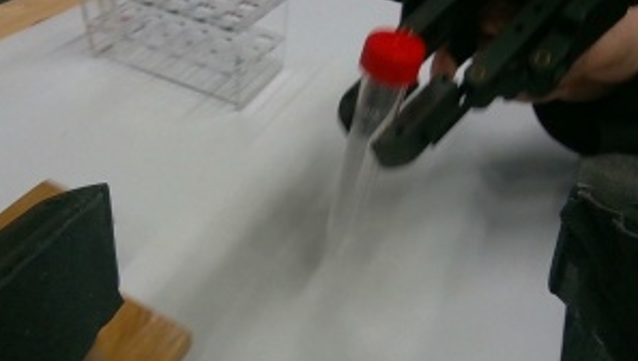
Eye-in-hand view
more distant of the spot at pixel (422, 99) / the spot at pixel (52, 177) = spot at pixel (52, 177)
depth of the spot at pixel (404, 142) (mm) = 181
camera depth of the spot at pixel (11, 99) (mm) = 353
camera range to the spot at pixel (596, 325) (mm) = 81
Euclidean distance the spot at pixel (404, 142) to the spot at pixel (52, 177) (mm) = 244
